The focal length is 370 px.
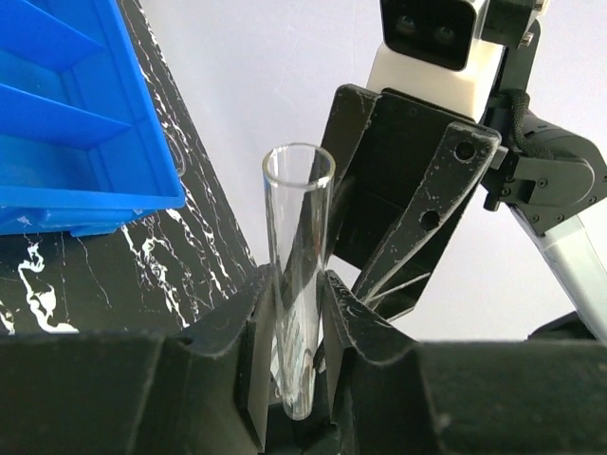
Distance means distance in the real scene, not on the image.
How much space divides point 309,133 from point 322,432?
0.483 metres

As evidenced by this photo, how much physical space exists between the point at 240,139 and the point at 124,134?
358 millimetres

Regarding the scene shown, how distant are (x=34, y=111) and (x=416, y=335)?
670mm

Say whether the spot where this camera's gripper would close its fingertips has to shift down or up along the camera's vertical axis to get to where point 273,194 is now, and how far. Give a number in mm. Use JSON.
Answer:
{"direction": "up", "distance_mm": 29}

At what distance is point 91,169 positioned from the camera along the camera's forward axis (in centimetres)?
35.5

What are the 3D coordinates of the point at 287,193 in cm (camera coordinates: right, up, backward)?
(-0.4, 1.0, -9.6)

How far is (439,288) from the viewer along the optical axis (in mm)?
686

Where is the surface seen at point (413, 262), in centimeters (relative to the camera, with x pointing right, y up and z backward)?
(5.7, -1.6, -19.3)

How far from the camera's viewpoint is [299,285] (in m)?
0.124

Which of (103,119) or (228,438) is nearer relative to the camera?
(228,438)

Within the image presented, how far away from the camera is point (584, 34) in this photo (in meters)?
0.562

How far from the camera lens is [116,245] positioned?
1.186 feet

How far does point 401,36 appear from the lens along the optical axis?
0.165 m

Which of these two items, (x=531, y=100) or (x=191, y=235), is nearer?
(x=191, y=235)

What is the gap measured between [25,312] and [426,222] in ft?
0.897

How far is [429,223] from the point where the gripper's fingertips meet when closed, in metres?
0.064

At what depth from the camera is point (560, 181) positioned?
0.241 metres

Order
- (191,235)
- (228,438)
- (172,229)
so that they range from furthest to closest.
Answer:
(191,235) > (172,229) > (228,438)

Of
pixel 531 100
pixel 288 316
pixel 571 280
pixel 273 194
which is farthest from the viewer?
pixel 531 100

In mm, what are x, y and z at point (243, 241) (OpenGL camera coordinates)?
(-108, -18, -651)

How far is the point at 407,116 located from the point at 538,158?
0.120 metres

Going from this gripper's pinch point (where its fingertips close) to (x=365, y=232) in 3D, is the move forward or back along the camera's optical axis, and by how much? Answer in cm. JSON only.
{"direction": "forward", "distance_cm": 5.5}

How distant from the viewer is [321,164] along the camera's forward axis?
104 mm

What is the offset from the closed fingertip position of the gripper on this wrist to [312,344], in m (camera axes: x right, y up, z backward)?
(0.005, -0.028, -0.003)

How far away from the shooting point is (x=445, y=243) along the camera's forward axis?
0.607ft

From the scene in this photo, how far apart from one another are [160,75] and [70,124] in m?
0.322

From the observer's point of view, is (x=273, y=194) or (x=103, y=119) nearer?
(x=273, y=194)
